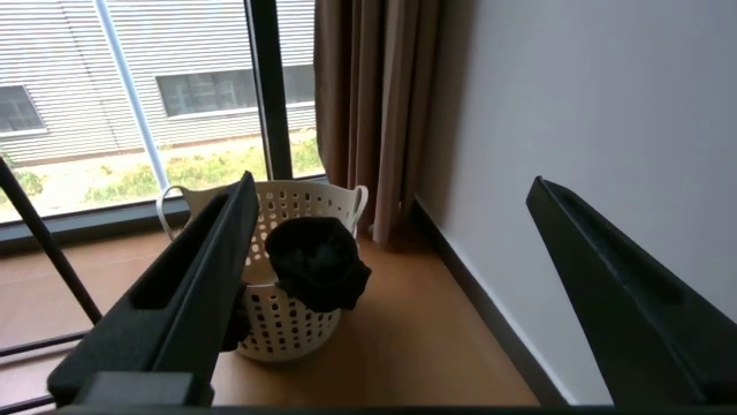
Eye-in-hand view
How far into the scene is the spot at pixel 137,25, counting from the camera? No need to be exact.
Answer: Depth: 1.05 metres.
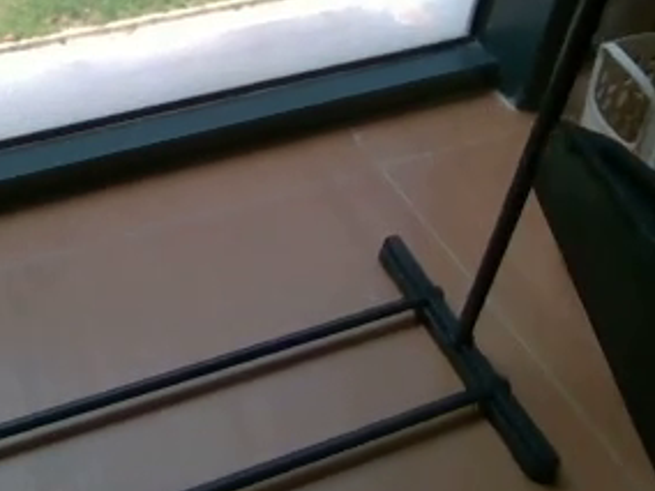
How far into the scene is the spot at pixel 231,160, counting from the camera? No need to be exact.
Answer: Depth: 1.50 metres.
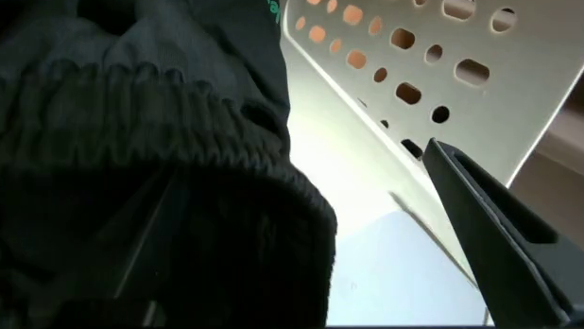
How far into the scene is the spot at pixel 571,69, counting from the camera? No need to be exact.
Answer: Depth: 0.19 metres.
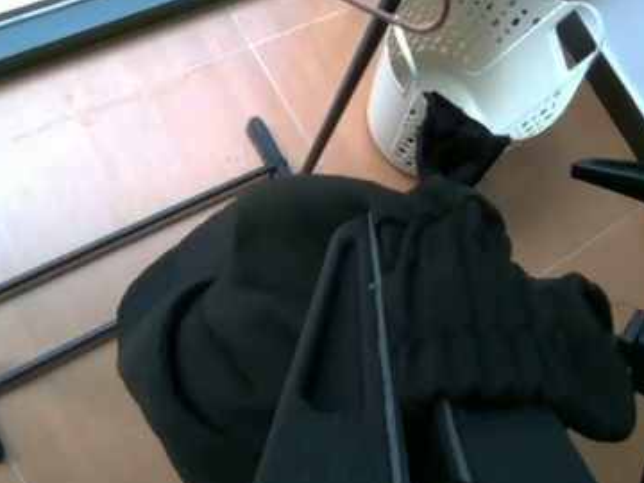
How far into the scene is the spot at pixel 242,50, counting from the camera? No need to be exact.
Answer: Depth: 1.41 metres.
